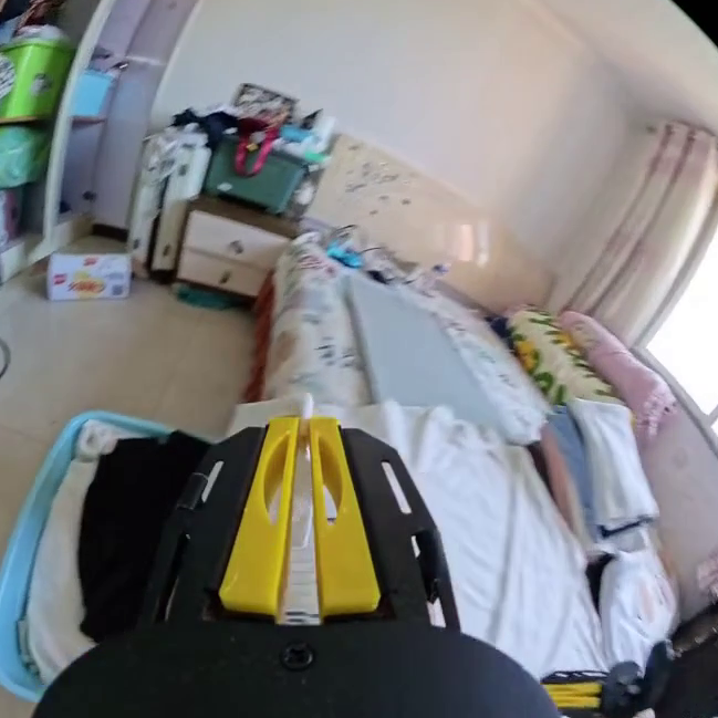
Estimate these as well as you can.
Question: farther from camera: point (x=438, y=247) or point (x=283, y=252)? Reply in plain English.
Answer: Of point (x=438, y=247) and point (x=283, y=252), the camera is farther from point (x=438, y=247).

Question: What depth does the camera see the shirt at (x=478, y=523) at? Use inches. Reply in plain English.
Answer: The shirt at (x=478, y=523) lies at roughly 16.4 in from the camera.

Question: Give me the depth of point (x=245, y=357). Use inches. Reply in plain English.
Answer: In this image, the depth of point (x=245, y=357) is roughly 46.3 in.

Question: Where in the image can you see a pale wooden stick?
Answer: I don't see the pale wooden stick anywhere in the frame.

